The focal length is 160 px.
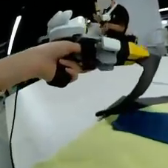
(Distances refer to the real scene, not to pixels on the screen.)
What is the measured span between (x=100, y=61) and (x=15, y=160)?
0.338 metres

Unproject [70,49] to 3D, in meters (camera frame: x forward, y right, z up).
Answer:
(0.251, -0.024, 0.056)

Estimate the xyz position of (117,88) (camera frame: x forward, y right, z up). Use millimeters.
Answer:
(645, 138, -19)

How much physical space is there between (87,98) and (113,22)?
1292mm

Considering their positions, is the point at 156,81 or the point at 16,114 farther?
the point at 16,114

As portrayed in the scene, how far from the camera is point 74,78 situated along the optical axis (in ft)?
0.854

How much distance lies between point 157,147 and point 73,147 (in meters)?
0.183

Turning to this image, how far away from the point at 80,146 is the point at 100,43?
0.218 m

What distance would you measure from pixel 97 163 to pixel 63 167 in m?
0.073

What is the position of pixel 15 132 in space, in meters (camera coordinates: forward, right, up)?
(0.565, -0.285, -0.165)

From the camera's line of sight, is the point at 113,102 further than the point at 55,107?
No

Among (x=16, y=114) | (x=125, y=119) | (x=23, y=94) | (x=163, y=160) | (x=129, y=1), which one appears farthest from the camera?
(x=129, y=1)

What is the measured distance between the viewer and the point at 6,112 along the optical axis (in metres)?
0.965

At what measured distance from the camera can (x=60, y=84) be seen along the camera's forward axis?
258mm

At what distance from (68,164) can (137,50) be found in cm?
25.2

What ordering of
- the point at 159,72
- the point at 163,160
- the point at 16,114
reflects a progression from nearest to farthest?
the point at 163,160, the point at 159,72, the point at 16,114

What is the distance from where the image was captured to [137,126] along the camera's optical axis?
317 millimetres

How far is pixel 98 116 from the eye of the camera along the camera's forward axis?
1.452ft

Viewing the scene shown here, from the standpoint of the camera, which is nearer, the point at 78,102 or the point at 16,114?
the point at 78,102

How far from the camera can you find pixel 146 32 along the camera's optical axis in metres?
2.840

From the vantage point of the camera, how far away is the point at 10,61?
0.230m

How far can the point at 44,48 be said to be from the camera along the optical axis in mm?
242

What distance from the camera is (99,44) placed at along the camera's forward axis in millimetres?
248
